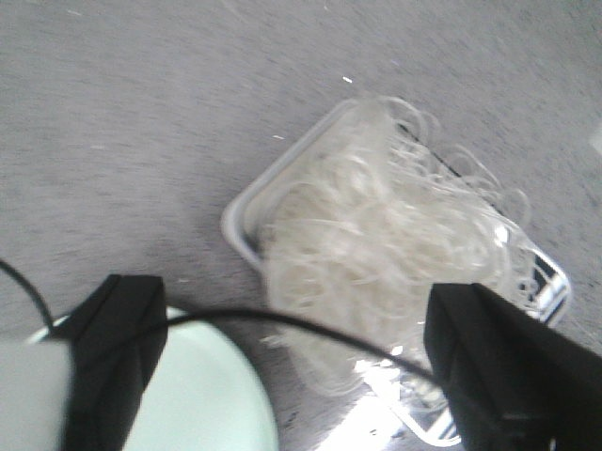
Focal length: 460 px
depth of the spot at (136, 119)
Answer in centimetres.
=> 36.2cm.
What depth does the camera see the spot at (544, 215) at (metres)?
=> 0.354m.
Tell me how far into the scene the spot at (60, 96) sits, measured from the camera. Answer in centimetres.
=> 36.4cm.
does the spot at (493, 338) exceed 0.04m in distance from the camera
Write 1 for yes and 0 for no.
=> 1
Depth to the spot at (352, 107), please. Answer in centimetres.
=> 37.4cm.
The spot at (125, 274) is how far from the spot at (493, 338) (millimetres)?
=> 286mm.
